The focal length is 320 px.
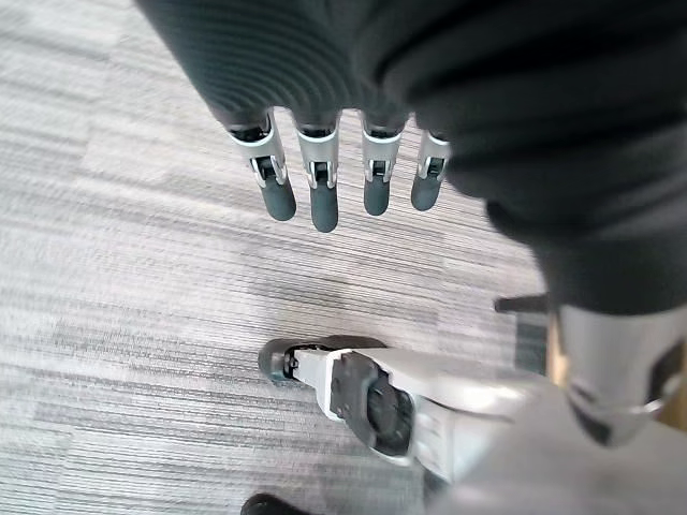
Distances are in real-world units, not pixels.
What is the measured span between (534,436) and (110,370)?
479 millimetres

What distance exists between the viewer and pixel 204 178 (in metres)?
0.451

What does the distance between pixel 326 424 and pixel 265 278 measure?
223 mm

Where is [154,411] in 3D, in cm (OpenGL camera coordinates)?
(-25.3, -18.5, -41.4)

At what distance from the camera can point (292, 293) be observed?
459 millimetres

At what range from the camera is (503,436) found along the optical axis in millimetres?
119

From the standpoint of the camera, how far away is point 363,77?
58mm

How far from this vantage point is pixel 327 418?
0.454 meters

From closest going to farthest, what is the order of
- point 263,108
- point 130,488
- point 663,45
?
point 663,45 → point 263,108 → point 130,488

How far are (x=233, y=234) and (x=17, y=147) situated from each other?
28.9 centimetres

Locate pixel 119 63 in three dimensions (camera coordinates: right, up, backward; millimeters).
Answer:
(-318, 280, -441)

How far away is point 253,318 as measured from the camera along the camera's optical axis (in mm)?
447

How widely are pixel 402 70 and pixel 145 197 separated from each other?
1.587ft

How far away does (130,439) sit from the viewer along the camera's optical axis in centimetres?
40.4

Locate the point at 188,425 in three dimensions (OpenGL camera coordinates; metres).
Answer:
(-0.212, -0.205, -0.420)

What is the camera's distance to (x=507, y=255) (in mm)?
528

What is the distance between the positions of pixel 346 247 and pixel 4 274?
1.418 feet

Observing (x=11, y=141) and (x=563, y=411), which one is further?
(x=11, y=141)

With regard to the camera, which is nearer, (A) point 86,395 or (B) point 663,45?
(B) point 663,45

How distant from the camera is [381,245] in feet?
1.613

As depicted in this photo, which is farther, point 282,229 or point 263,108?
point 282,229

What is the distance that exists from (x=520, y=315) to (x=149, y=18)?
1.872 feet

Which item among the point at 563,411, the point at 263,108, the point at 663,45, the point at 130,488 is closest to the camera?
the point at 663,45
